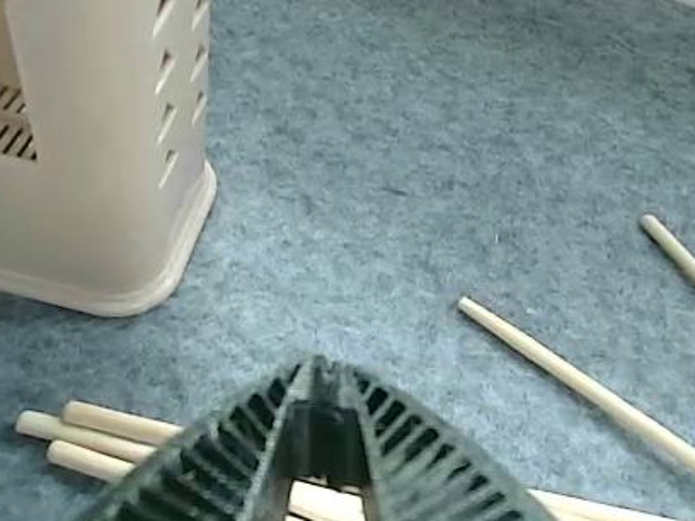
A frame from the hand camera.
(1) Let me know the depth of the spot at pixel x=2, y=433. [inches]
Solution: Roughly 7.9 inches.
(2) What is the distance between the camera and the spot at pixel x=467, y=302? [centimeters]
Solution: Close to 24.7 centimeters.
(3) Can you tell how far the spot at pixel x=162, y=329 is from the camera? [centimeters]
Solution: I'd say 22.6 centimeters.
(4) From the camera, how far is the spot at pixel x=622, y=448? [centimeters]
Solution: Roughly 22.3 centimeters.
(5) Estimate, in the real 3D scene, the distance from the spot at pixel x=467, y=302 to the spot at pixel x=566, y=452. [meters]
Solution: 0.055 meters or so.
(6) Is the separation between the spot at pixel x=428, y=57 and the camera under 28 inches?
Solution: yes
